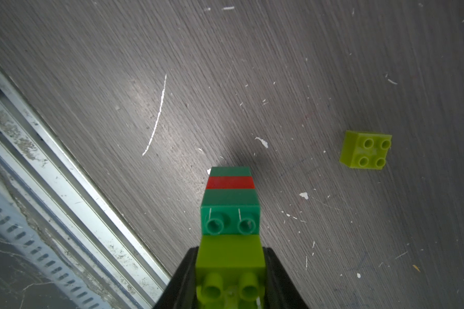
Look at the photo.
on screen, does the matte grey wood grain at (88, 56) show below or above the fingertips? above
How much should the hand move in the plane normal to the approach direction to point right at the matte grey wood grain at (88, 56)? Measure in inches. left by 5.2 in, up by 3.7 in
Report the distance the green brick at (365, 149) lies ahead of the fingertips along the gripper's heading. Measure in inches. 3.2 in
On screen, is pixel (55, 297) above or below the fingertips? below
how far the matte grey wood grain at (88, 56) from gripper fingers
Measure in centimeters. 19.7 cm
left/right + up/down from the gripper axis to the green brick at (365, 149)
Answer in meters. right by 0.117 m, up by 0.023 m
